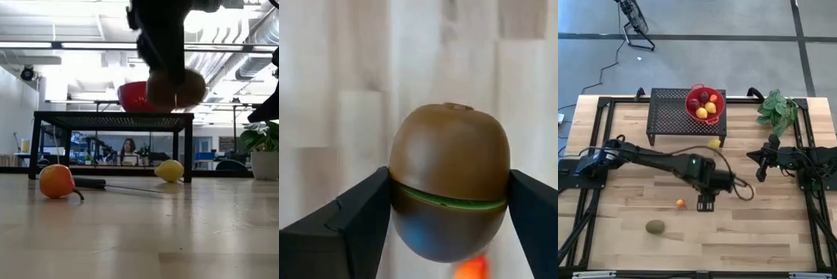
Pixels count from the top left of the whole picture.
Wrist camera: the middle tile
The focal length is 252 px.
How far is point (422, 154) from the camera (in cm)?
9.5
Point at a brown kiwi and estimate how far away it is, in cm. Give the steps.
Position in the image: (449, 162)
Edges: (393, 182), (507, 182)
Size in pixels = 507 − 393 = 114 px
Physical size ≈ 4.5 cm
Distance = focal length × physical size ÷ size in pixels = 252 × 4.5 ÷ 114 = 9.9 cm
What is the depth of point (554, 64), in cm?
20.8
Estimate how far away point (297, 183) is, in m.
0.227
